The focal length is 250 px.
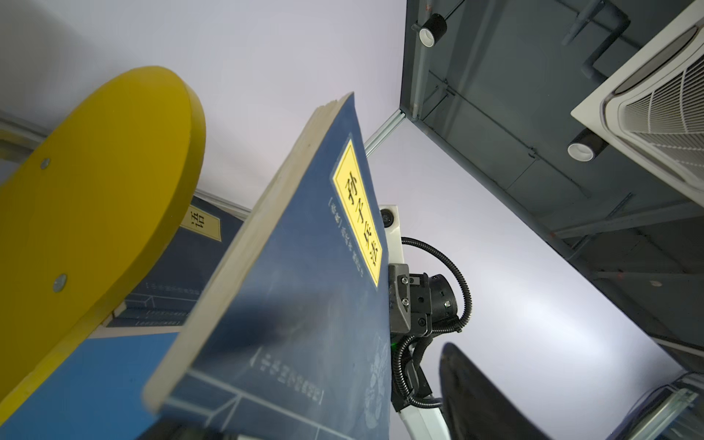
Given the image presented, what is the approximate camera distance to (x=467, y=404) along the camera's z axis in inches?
2.98

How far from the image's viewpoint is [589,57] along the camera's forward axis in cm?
151.7

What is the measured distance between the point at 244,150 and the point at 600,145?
2.119 meters

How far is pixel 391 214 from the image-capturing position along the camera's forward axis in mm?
310

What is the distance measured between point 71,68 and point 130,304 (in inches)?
9.54

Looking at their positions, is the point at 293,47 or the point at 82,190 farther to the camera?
the point at 293,47

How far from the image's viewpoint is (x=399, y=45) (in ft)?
1.941

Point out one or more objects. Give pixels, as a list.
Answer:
- book (274, 334)

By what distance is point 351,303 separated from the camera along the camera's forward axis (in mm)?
126

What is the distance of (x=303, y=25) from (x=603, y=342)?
1004mm

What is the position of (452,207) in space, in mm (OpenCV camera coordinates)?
(338, -27, 787)

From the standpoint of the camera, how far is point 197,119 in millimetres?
169

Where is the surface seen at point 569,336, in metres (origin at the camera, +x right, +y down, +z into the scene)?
(0.616, 0.307, 0.679)

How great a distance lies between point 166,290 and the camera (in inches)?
7.41

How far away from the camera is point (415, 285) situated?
0.288m

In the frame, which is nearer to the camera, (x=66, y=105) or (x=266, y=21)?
(x=66, y=105)

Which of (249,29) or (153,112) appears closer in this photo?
(153,112)

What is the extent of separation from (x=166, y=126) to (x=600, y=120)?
2.154m
